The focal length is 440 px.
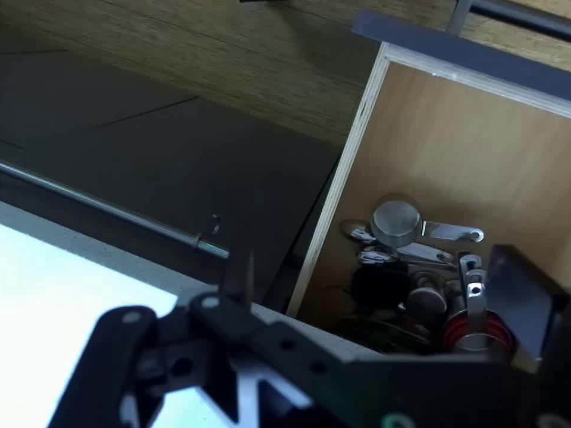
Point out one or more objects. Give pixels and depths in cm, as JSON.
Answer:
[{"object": "measuring cup", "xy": [397, 223], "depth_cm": 47.9}, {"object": "drawer", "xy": [473, 137], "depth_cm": 44.7}]

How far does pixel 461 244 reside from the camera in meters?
0.493

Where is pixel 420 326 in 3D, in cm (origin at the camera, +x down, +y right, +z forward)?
(13.6, 16.3, 52.7)

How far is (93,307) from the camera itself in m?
0.463

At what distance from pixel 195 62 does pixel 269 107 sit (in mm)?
237

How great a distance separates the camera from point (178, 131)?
879 mm

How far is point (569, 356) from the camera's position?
8.9 cm

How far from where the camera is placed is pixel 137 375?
0.091m

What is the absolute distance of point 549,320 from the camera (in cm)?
12.4

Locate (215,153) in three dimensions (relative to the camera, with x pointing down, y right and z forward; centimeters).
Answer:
(-11.5, -13.3, 81.9)

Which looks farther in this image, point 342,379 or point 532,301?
point 532,301

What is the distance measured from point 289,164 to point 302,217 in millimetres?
233

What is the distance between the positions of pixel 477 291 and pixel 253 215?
31.7cm

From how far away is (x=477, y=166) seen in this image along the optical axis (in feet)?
1.499

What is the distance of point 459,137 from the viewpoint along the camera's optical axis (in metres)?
0.450

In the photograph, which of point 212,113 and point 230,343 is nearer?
point 230,343

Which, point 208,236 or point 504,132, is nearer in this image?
point 504,132

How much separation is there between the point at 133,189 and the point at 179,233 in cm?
15.7
